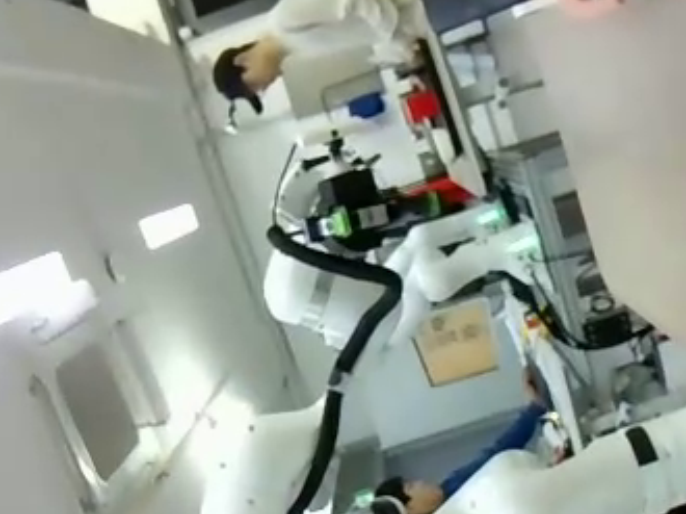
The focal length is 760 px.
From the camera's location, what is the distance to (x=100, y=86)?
409.0 cm

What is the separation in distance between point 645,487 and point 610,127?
1.288 ft

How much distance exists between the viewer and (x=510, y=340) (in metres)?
3.336

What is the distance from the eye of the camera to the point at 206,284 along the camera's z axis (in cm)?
471.7

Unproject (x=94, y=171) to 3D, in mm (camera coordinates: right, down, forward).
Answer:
(-1258, -446, 3703)

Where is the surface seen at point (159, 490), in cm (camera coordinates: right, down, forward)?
(-83.0, 102.2, 320.2)

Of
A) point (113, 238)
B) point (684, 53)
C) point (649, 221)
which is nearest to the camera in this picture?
point (684, 53)

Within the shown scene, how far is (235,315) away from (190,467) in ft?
5.335

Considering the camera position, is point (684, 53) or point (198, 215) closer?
point (684, 53)

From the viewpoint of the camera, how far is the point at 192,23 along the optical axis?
18.940 ft

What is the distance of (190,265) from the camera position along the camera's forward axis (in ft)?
15.008

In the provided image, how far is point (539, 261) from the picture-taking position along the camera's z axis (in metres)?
2.258

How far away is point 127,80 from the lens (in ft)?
14.902

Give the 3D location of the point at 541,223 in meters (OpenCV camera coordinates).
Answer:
(0.587, -0.105, 2.198)

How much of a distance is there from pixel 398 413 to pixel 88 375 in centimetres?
302.7

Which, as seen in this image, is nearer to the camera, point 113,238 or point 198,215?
point 113,238

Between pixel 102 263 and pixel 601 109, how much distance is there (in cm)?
307.9

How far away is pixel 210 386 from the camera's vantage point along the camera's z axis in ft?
13.967

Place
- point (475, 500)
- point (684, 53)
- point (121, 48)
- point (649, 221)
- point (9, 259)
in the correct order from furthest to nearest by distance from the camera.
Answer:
point (121, 48) > point (9, 259) > point (475, 500) > point (649, 221) > point (684, 53)

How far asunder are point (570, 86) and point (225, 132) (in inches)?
189.46

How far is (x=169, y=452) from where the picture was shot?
3437mm

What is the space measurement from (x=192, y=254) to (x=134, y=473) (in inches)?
71.67
